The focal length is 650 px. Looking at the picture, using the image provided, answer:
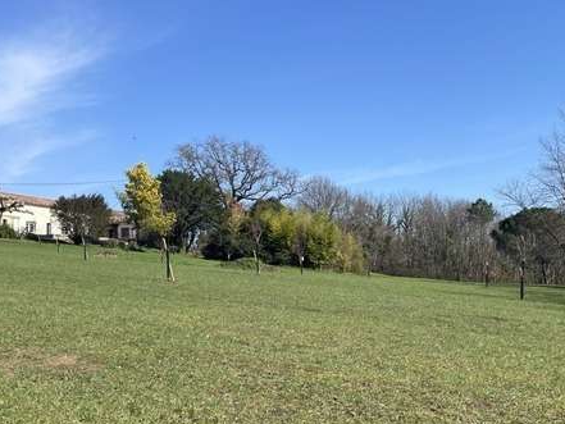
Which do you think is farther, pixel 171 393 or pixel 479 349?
pixel 479 349

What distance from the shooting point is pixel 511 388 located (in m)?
7.51

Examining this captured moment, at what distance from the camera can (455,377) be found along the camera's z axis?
313 inches

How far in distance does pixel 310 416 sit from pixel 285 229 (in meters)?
47.6

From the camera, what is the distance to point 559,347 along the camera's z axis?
1137 centimetres

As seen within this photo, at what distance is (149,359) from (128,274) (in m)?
16.3

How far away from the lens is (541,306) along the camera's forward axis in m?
21.5

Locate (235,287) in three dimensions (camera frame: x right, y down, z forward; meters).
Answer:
(-1.57, 2.51, 21.27)

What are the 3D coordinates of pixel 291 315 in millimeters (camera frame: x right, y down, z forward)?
(188, 2261, 13995)

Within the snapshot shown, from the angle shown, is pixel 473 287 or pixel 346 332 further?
pixel 473 287

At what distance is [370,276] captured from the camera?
4516 cm

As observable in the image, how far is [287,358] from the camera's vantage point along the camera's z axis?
8.62 meters

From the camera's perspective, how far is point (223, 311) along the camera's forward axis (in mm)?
13834

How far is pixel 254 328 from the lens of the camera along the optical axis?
37.4 ft

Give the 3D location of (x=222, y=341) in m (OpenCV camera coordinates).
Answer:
(-0.92, 1.97, 9.73)

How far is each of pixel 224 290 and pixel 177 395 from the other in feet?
45.4

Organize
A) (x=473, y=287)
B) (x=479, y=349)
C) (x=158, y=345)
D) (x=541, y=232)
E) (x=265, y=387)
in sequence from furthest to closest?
1. (x=541, y=232)
2. (x=473, y=287)
3. (x=479, y=349)
4. (x=158, y=345)
5. (x=265, y=387)

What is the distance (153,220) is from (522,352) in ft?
165

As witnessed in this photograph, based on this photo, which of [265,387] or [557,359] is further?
[557,359]

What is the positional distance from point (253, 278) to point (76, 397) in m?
21.7

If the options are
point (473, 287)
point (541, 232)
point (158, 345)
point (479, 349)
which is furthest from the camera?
point (541, 232)

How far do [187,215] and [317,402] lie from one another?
186ft

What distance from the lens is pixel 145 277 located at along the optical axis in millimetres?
22950
